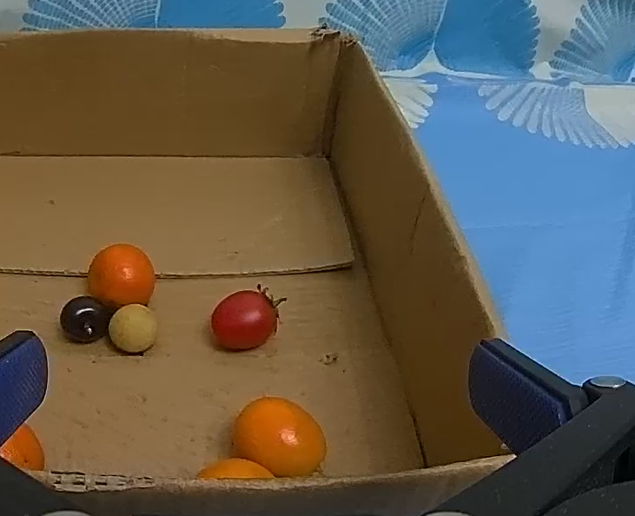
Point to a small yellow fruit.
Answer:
[133, 328]

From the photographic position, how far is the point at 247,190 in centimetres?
45.4

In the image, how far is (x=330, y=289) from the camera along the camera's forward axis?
1.270 ft

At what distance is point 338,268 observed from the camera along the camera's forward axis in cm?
40.0

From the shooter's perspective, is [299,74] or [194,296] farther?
[299,74]

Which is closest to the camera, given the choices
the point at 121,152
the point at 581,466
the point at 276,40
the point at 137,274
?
the point at 581,466

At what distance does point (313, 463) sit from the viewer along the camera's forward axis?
0.27 m

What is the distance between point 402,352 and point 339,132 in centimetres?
19.3

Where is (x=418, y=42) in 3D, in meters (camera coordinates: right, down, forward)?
(0.112, -0.232, 0.674)

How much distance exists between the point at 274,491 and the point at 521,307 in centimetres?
28.9

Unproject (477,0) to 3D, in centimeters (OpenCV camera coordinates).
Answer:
(18.0, -27.7, 65.8)

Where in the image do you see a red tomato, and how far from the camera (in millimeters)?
(244, 320), 337 millimeters

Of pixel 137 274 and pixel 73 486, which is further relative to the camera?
pixel 137 274

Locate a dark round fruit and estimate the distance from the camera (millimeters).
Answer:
(83, 320), 331 millimeters

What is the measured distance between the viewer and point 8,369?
10.6cm

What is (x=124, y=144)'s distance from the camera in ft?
1.53

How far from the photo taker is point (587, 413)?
0.08m

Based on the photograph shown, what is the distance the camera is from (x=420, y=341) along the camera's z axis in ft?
0.99

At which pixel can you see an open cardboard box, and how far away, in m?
(387,162), 0.357 m

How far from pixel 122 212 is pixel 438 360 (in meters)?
0.24

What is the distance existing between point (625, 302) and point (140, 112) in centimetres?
37.8
